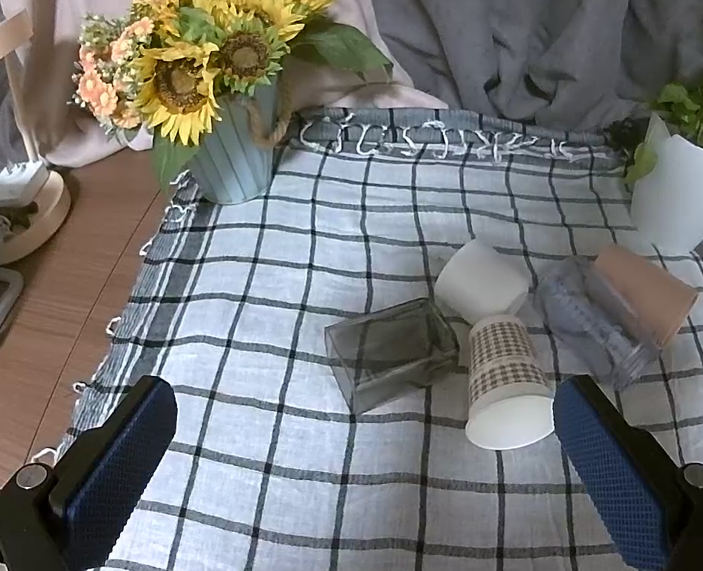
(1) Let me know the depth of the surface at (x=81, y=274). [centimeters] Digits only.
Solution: 48.6
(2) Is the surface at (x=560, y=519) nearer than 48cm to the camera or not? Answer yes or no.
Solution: yes
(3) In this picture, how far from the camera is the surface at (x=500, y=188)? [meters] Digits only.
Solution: 0.560
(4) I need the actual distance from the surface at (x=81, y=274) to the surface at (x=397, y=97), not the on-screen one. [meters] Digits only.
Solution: 0.485
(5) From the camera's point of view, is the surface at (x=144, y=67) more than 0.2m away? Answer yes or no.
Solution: yes
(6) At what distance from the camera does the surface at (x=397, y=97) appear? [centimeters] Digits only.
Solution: 61.5
